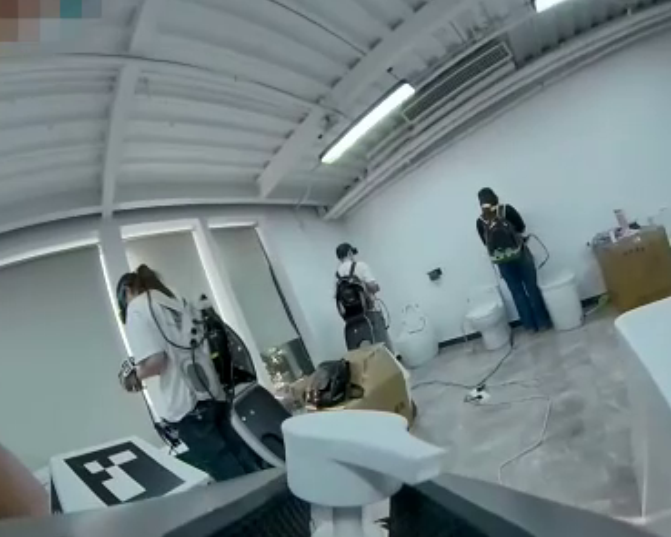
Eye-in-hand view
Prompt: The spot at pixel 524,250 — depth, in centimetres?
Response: 246.5 centimetres.

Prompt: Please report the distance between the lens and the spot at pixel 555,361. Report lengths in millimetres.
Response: 1624 millimetres.

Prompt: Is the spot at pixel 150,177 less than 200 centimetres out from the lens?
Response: No.

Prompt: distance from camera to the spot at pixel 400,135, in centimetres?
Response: 334.3 centimetres.

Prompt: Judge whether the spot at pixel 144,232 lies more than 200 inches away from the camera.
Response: No.

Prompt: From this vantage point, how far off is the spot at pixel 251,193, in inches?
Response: 130.3 inches.

